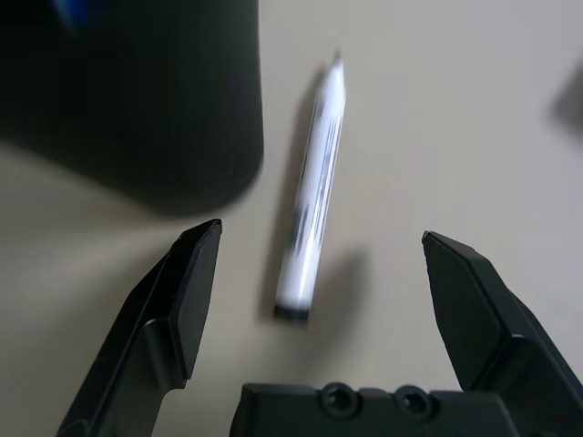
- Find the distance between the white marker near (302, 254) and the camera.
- ~14.9 cm
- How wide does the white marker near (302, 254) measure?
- ~1.3 cm
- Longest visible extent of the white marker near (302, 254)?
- ~12.0 cm
